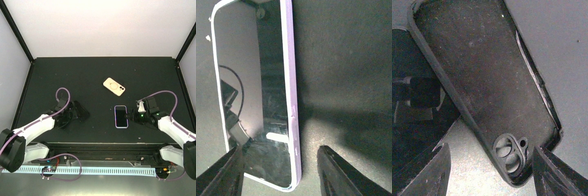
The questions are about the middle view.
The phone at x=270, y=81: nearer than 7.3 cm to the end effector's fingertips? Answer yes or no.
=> yes
